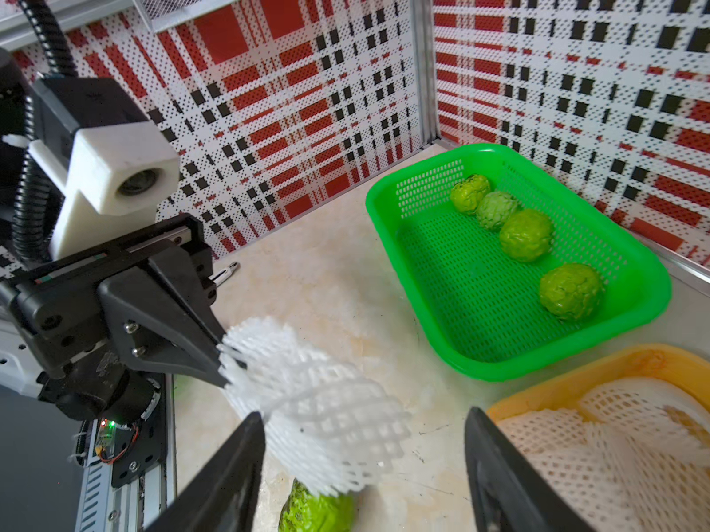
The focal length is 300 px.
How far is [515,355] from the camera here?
1.279ft

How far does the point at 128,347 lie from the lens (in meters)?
0.18

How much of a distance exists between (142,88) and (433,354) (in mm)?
625

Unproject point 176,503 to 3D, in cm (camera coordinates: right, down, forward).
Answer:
(-3.8, 4.7, 6.4)

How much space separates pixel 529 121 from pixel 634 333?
0.39 metres

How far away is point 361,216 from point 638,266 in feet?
1.48

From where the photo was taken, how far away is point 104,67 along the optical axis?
475mm

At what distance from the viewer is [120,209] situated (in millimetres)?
131

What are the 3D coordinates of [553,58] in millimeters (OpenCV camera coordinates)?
(319, -312, 472)

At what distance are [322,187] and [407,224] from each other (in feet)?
0.94

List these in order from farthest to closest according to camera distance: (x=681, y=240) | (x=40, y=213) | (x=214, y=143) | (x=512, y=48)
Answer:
(x=214, y=143) > (x=512, y=48) > (x=681, y=240) > (x=40, y=213)

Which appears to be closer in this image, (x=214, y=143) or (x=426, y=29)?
(x=214, y=143)

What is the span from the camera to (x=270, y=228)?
76.5cm

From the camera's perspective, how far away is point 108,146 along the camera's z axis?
0.380ft

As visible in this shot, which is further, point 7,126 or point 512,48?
point 512,48

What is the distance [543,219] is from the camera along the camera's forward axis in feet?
1.40

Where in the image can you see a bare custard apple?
(317,510)

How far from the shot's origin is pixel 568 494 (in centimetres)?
27.4
